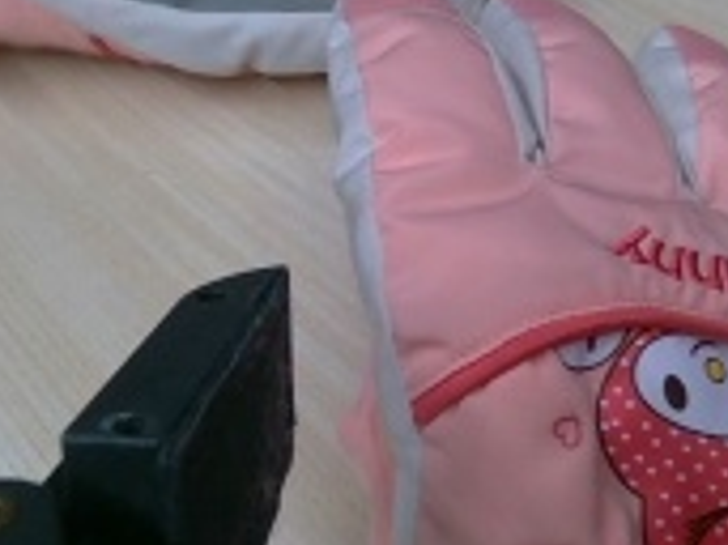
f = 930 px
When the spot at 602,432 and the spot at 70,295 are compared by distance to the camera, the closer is the spot at 602,432.
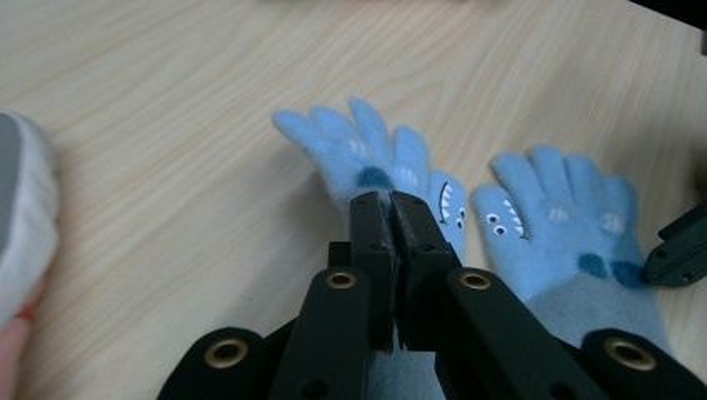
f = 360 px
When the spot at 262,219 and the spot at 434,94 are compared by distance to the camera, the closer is the spot at 262,219.
